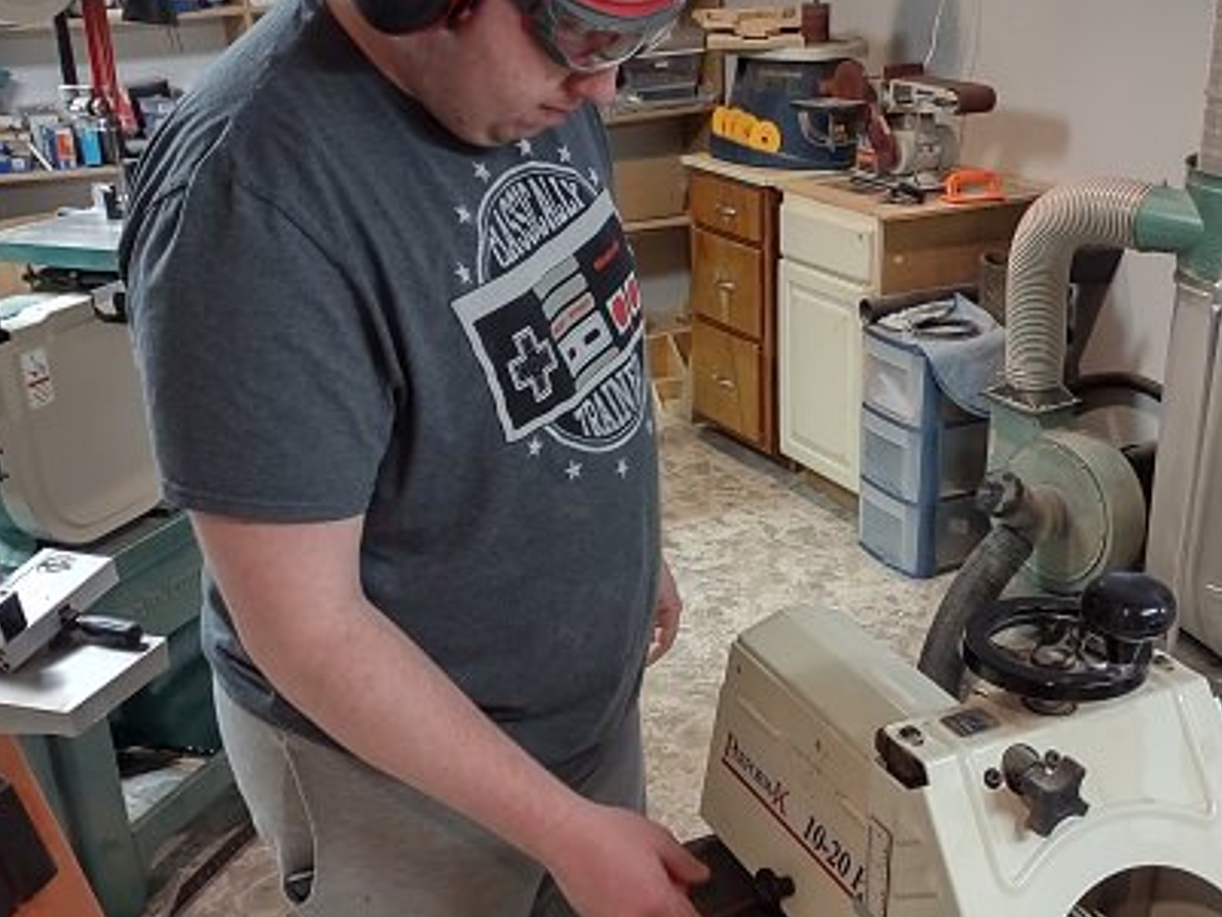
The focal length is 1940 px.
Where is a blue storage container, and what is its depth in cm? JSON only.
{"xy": [915, 370], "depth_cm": 352.8}
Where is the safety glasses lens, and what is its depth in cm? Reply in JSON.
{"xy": [598, 35], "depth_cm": 140.5}
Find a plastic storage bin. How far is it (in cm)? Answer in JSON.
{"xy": [918, 531], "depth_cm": 365.6}
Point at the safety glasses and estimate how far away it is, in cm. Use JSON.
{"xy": [586, 19], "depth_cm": 139.0}
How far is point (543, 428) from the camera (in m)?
1.547
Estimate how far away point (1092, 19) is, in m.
3.607
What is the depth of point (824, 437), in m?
3.985
